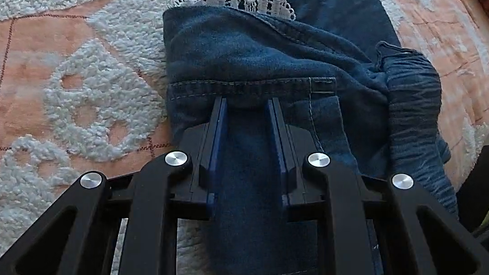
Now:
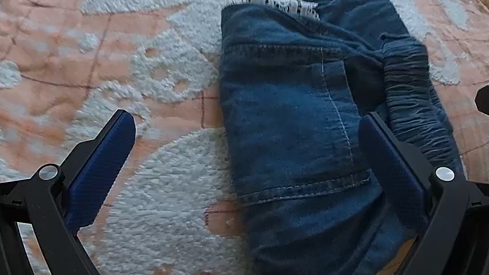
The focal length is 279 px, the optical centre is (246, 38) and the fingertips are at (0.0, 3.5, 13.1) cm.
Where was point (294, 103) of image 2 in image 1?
[277, 161]
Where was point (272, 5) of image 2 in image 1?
[235, 4]
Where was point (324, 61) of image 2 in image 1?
[313, 96]
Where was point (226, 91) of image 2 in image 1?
[182, 135]
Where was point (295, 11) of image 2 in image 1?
[266, 9]
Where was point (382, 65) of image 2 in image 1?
[388, 101]
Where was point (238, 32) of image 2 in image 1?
[193, 59]
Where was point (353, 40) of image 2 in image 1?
[344, 49]
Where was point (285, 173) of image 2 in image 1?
[279, 258]
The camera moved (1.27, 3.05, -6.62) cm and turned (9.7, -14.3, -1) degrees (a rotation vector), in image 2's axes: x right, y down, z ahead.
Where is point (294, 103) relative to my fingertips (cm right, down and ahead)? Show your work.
In image 1: (277, 161)
Lens distortion: small
Corrected for the turn = (277, 161) rotated by (-9.7, 14.3, 1) degrees = (355, 235)
Shift in y = 235 - 103 = 132 px
Pixels from centre = 235 - 38 = 197 px
Depth = (focal length * move down - pixels from centre * move ahead) / shift = (279 * 3.05 - 197 * (-6.62)) / 132 = (850.95 - (-1304.14)) / 132 = 2155.09 / 132 = 16.3 cm
Right of the camera = (x - centre x) * depth / focal length = (294 - 246) * 16.3 / 279 = 2.8 cm
Down from the camera = (y - centre y) * depth / focal length = (103 - 38) * 16.3 / 279 = 3.8 cm
From the fingertips = (right, down, depth) - fingertips = (2.8, 3.8, 16.3) - (0.0, 3.5, 13.1) = (2.8, 0.3, 3.2) cm
Between the fingers? no
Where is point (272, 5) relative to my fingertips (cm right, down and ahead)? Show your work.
In image 1: (235, 4)
Lens distortion: small
Corrected for the turn = (235, 4) rotated by (-9.7, 14.3, 1) degrees = (306, 52)
Shift in y = 52 - 5 = 47 px
Pixels from centre = 52 - 38 = 14 px
Depth = (focal length * move down - pixels from centre * move ahead) / shift = (279 * 3.05 - 14 * (-6.62)) / 47 = (850.95 - (-92.68)) / 47 = 943.63 / 47 = 20.1 cm
Right of the camera = (x - centre x) * depth / focal length = (272 - 246) * 20.1 / 279 = 1.9 cm
Down from the camera = (y - centre y) * depth / focal length = (5 - 38) * 20.1 / 279 = -2.4 cm
From the fingertips = (right, down, depth) - fingertips = (1.9, -2.4, 20.1) - (0.0, 3.5, 13.1) = (1.9, -5.9, 7.0) cm
Between the fingers? no
